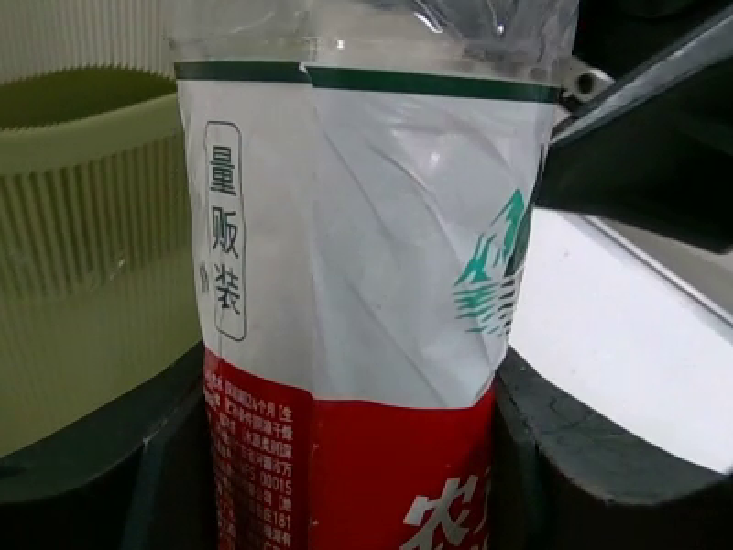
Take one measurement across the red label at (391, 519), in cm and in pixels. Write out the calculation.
Physical span ≈ 3.7 cm
Endpoints: (220, 519), (486, 519)
Apparent span = 486 - 220 = 266 px
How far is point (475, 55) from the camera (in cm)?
8.1
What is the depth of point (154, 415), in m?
0.093
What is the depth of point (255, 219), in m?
0.085
